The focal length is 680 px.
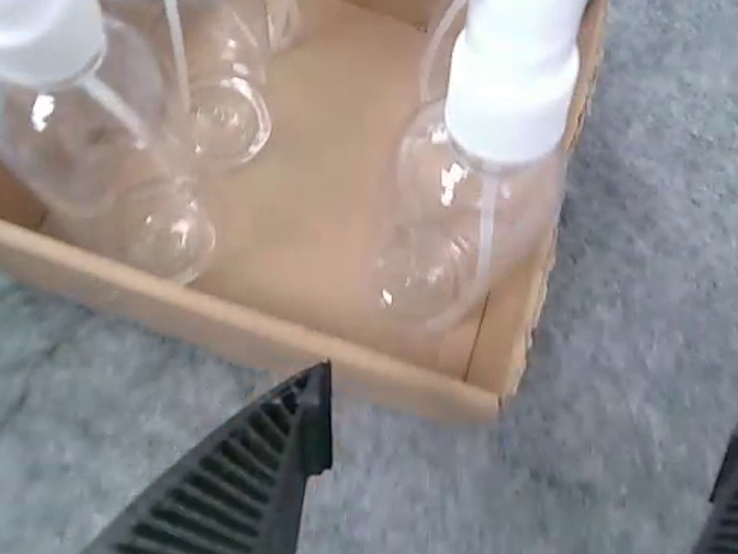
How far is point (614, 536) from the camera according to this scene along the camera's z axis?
0.712 feet

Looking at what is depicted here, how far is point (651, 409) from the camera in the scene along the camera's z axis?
0.757 ft

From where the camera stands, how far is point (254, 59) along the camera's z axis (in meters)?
0.261

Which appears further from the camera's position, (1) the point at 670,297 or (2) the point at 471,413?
(1) the point at 670,297

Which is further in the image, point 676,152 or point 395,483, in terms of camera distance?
point 676,152

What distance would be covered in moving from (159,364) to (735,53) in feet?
0.872

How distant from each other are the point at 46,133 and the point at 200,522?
0.310 feet

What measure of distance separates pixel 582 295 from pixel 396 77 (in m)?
0.111

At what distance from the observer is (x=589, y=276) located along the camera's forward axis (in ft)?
0.804

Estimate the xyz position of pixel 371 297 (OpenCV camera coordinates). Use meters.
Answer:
(0.001, 0.007, 0.235)

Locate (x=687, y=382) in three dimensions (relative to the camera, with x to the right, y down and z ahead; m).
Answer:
(0.112, 0.037, 0.235)

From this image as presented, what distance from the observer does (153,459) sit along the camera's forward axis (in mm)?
214

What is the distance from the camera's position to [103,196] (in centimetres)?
17.0

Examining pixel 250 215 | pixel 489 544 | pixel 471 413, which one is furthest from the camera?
pixel 250 215

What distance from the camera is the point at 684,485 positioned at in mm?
223

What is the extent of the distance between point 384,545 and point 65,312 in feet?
0.411

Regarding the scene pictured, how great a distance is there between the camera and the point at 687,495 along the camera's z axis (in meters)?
0.222

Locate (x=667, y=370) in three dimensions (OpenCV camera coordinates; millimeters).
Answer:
(105, 33, 236)

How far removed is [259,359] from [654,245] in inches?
5.96

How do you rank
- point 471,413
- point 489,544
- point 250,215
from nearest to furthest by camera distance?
point 471,413, point 489,544, point 250,215

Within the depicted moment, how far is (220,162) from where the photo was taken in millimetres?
246

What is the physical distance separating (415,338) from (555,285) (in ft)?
0.184
